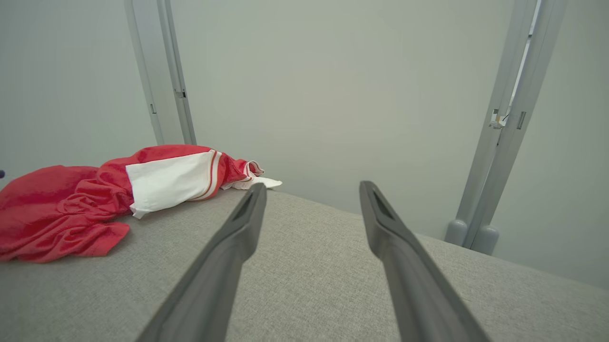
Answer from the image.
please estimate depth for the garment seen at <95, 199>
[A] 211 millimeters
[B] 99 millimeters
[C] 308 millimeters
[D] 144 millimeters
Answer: C
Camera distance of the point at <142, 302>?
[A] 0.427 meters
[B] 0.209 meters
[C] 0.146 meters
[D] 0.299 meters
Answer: B
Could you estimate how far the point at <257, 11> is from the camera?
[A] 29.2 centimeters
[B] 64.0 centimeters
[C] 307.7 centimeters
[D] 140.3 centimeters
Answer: B
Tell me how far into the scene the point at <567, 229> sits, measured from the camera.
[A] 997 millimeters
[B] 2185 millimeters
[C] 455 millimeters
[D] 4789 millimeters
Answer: C
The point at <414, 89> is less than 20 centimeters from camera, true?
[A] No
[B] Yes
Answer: A
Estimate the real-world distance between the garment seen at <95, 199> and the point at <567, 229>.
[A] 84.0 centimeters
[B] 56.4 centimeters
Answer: A
